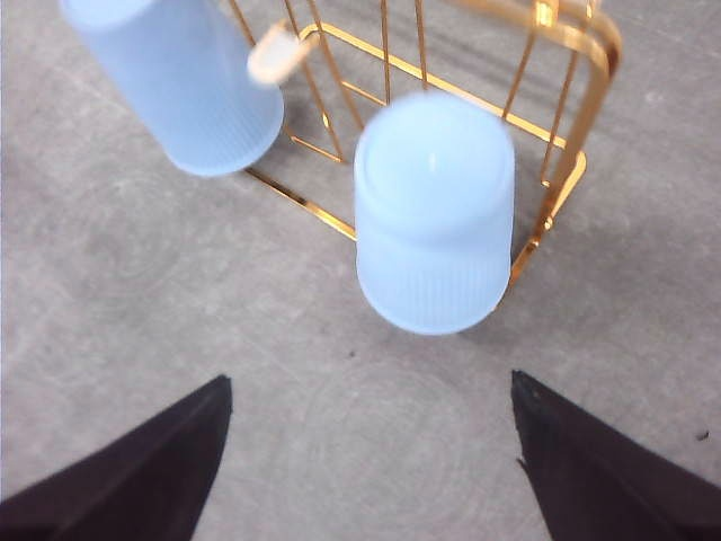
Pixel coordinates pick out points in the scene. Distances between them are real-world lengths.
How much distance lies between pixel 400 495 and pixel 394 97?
0.260 meters

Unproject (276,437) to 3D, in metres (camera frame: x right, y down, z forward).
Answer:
(-0.055, 0.099, 0.301)

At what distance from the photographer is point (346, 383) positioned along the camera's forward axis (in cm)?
30.5

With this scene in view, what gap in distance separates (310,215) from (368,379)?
0.116 m

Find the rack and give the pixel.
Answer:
(586, 46)

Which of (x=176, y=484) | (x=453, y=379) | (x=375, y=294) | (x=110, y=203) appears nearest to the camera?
(x=176, y=484)

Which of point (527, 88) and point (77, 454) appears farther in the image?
point (527, 88)

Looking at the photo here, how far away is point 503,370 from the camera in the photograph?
0.295 m

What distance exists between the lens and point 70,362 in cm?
33.4

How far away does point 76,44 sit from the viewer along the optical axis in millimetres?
423

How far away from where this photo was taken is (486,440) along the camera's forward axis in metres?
0.285

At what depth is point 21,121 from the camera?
405mm

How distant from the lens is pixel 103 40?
22.7cm

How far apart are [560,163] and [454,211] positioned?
7.7 centimetres

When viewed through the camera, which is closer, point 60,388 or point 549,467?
point 549,467

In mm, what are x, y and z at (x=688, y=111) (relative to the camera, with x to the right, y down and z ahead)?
(204, -101, 328)

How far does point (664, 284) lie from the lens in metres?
0.297

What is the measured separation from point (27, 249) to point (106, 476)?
0.356m
